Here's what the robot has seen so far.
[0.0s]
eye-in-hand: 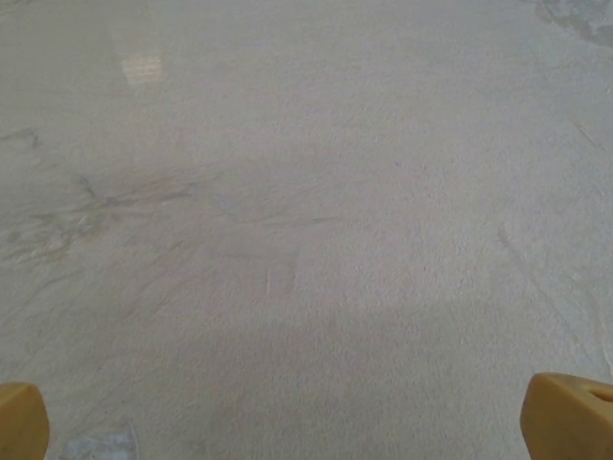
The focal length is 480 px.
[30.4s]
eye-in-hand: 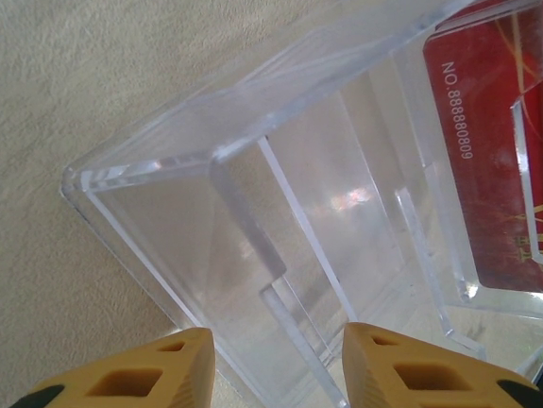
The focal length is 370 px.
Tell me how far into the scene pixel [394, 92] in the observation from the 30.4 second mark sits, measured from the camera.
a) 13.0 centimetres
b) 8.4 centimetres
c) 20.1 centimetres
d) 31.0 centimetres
a

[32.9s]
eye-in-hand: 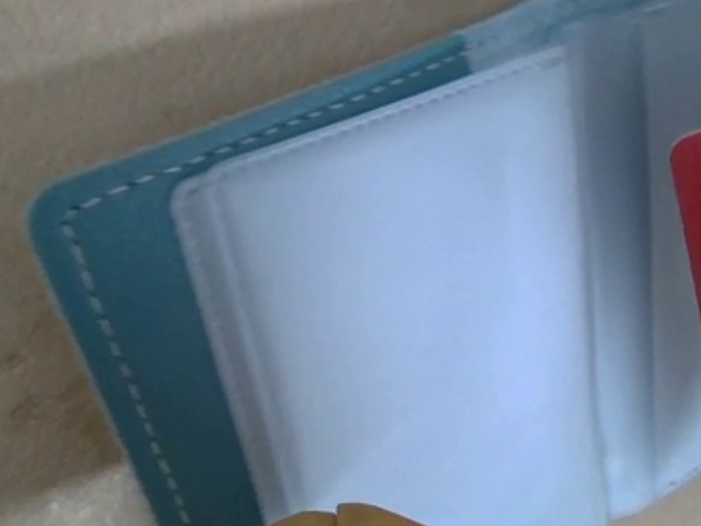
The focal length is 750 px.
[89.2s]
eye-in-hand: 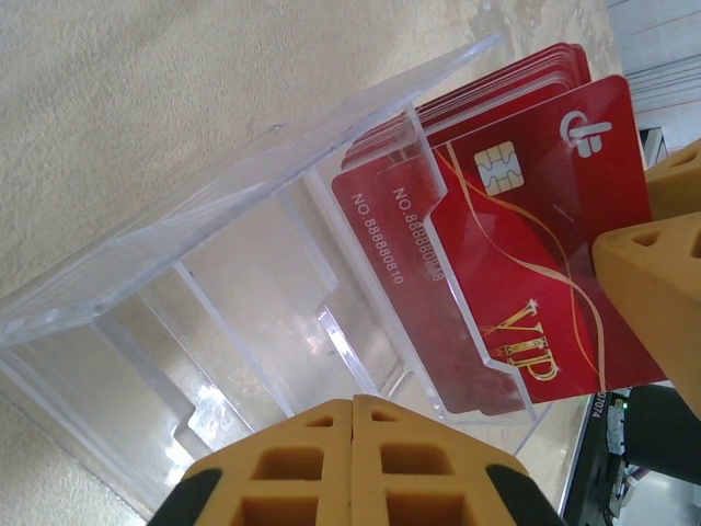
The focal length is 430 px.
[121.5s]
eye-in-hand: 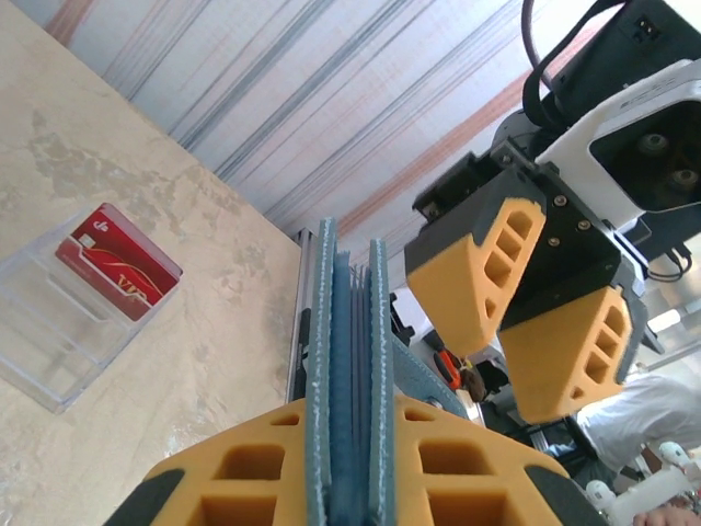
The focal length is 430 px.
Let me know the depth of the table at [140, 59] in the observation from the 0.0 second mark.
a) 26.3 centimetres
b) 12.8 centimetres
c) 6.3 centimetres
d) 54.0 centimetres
a

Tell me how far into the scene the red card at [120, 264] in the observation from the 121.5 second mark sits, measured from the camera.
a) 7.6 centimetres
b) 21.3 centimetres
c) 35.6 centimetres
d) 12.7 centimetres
c

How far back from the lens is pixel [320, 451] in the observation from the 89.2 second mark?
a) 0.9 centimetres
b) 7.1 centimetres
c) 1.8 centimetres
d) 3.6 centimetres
b

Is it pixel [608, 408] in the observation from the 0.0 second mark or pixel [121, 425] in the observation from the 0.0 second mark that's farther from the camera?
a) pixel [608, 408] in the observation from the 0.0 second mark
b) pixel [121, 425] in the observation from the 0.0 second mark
b

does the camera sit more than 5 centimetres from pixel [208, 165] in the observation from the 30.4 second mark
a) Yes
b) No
a

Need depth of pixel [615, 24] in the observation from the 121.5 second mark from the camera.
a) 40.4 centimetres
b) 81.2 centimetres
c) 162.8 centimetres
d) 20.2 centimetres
d

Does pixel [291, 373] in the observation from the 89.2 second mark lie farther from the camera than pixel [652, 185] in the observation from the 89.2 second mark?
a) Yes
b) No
a

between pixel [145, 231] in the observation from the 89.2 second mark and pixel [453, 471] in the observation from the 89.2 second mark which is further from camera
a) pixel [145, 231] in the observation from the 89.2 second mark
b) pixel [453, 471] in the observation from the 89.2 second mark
a

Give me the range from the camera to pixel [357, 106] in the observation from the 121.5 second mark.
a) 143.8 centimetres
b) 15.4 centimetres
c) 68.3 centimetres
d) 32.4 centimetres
c

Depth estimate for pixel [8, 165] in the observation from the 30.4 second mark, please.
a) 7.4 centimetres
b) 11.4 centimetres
a

